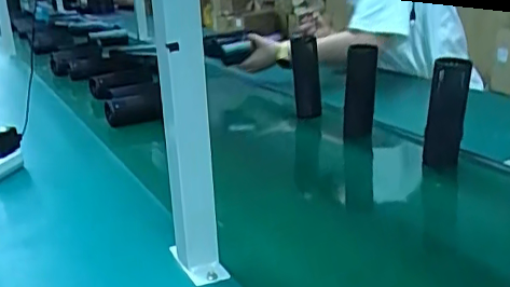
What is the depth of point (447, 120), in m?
0.923
